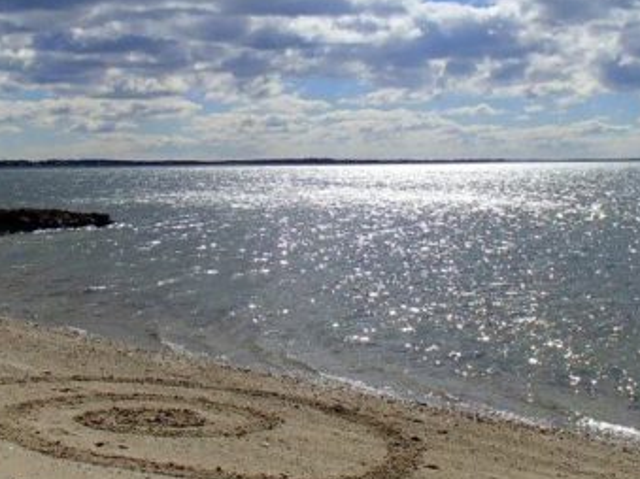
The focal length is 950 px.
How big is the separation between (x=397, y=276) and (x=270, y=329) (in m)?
13.6

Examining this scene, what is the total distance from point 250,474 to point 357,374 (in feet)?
30.4

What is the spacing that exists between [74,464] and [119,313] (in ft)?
57.9

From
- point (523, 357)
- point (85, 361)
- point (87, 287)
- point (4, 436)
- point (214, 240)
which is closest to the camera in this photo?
point (4, 436)

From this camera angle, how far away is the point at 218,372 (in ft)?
59.2

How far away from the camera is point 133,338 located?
76.1ft

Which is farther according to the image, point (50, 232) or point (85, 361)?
point (50, 232)

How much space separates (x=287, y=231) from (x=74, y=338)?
141ft

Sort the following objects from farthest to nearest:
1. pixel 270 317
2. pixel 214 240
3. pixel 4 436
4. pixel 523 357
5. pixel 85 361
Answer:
pixel 214 240
pixel 270 317
pixel 523 357
pixel 85 361
pixel 4 436

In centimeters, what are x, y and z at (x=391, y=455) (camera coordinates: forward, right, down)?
(1200, 90, 271)

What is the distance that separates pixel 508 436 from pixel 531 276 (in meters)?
23.6

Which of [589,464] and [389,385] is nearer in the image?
[589,464]

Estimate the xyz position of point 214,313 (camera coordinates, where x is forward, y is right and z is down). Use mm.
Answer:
(27738, -3081, 2172)

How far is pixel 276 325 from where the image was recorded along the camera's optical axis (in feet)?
84.6

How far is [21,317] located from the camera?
26.0 metres

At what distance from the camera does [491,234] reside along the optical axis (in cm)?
6026

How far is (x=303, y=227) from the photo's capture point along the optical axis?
68.7m

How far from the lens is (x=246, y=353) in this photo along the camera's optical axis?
2182cm

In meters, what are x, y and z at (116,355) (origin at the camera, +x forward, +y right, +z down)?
(19.12, -4.09, 2.33)

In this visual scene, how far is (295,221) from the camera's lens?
7560cm

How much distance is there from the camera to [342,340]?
2367 centimetres

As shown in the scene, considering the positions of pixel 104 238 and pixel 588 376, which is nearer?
pixel 588 376

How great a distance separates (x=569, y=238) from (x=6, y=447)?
4904 cm
